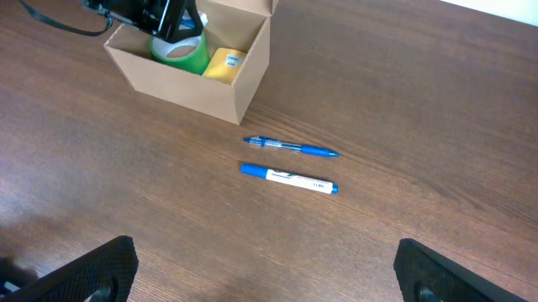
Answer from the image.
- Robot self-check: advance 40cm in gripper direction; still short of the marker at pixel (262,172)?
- nope
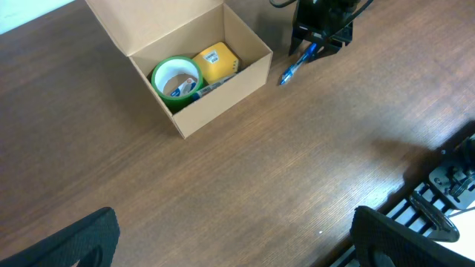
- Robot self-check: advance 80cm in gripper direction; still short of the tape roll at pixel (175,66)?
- nope
